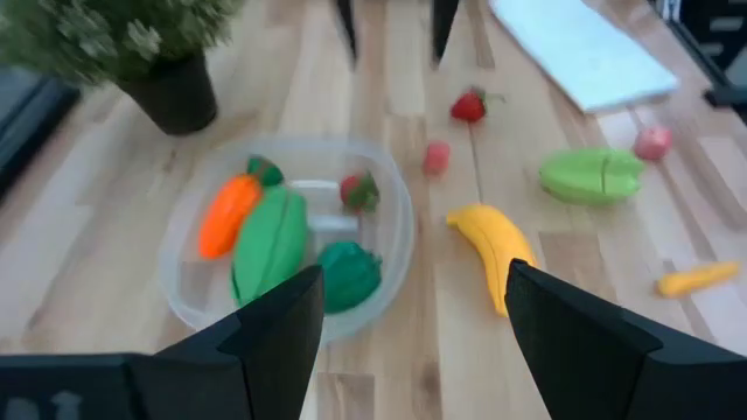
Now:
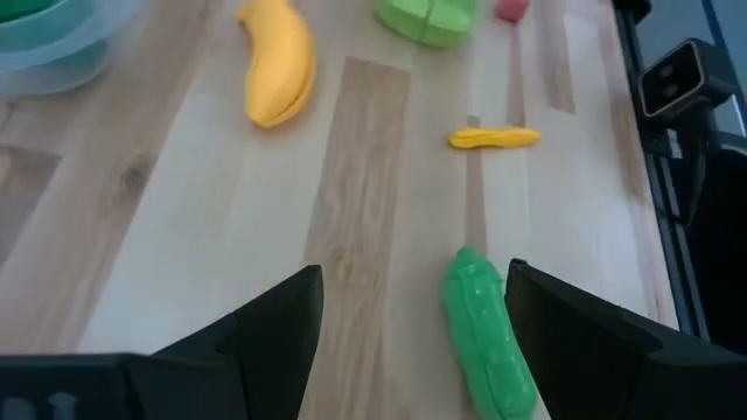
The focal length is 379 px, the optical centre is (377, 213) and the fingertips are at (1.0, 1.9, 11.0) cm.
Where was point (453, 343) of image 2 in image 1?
out of view
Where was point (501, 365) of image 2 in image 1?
out of view
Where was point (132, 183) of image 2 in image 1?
[430, 388]
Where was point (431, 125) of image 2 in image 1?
[633, 277]
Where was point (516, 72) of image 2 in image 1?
[682, 205]
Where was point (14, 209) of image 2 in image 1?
out of view
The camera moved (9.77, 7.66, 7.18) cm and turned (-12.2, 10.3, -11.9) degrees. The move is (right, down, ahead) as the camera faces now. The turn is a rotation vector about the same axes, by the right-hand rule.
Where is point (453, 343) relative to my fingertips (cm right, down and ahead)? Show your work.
Same point in image 1: out of view, so can't triangulate
Depth ~ 19.9 cm
Right of the camera = (x - centre x) * depth / focal length = (453 - 377) * 19.9 / 379 = 4.0 cm
Down from the camera = (y - centre y) * depth / focal length = (343 - 213) * 19.9 / 379 = 6.8 cm
From the fingertips = (right, down, depth) - fingertips = (4.0, 6.8, 19.9) - (1.0, 1.9, 11.0) = (3.0, 4.9, 8.9) cm
Between the fingers? no
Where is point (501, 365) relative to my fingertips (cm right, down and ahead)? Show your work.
Same point in image 1: out of view, so can't triangulate
Depth ~ 17.1 cm
Right of the camera = (x - centre x) * depth / focal length = (501 - 377) * 17.1 / 379 = 5.6 cm
Down from the camera = (y - centre y) * depth / focal length = (365 - 213) * 17.1 / 379 = 6.9 cm
From the fingertips = (right, down, depth) - fingertips = (5.6, 6.9, 17.1) - (1.0, 1.9, 11.0) = (4.6, 5.0, 6.1) cm
Between the fingers? no
